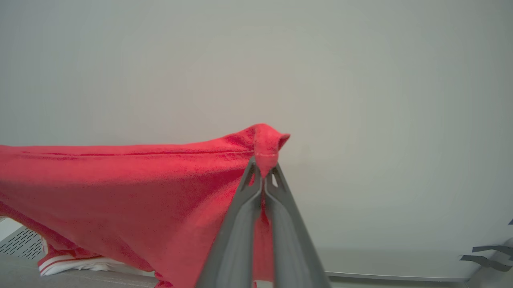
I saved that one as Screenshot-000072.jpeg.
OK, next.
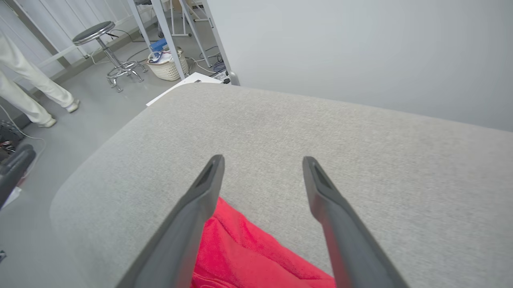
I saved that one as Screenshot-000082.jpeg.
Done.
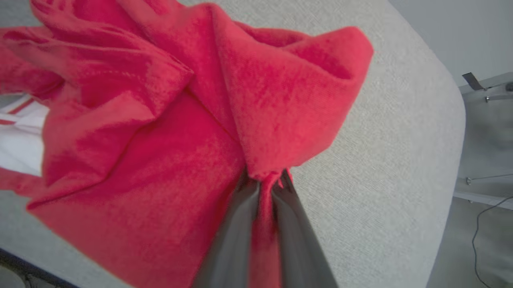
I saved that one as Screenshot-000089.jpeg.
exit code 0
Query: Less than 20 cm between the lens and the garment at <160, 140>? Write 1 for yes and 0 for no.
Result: 1
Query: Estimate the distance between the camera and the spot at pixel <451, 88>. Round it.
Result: around 32 cm
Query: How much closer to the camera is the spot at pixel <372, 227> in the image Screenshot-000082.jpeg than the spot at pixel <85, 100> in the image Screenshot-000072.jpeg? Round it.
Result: 6 cm
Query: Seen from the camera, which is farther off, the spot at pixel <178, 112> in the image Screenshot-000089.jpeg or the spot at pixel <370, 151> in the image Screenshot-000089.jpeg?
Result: the spot at pixel <370, 151> in the image Screenshot-000089.jpeg
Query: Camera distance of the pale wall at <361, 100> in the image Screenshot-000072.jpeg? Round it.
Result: around 24 cm
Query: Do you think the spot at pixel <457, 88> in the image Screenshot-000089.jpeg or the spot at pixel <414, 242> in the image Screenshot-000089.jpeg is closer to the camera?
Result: the spot at pixel <414, 242> in the image Screenshot-000089.jpeg
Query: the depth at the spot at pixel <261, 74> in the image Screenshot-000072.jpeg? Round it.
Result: around 24 cm
